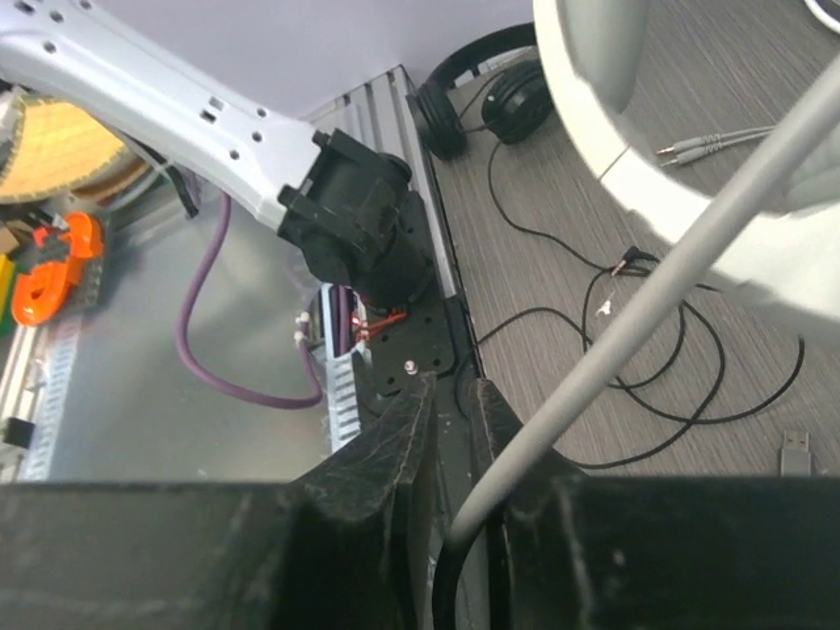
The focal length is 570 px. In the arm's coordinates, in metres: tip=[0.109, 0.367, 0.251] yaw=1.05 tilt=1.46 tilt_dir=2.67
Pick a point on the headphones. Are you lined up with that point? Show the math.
Headphones: pixel (516, 108)
Where the gripper would land if lowered straight down: (608, 556)
Gap right in the picture: about -0.016 m
Gap up in the picture: about 0.337 m
Picture right, in the arm's axes = (cos(yaw), sin(yaw)) = (cos(1.05), sin(1.05)) = (0.498, 0.867)
Picture up, in the arm's axes = (-sin(yaw), cos(yaw)) = (-0.867, 0.498)
Move = gap right * picture right + gap up * picture up = -0.016 * (0.498, 0.867) + 0.337 * (-0.867, 0.498) = (-0.300, 0.154) m
Target = tip + move = (0.109, 0.367) + (-0.300, 0.154) = (-0.191, 0.521) m
Length of the move = sqrt((-0.300)^2 + 0.154^2) = 0.337 m
Lined up (within 0.02 m)? 0.337 >= 0.02, so no
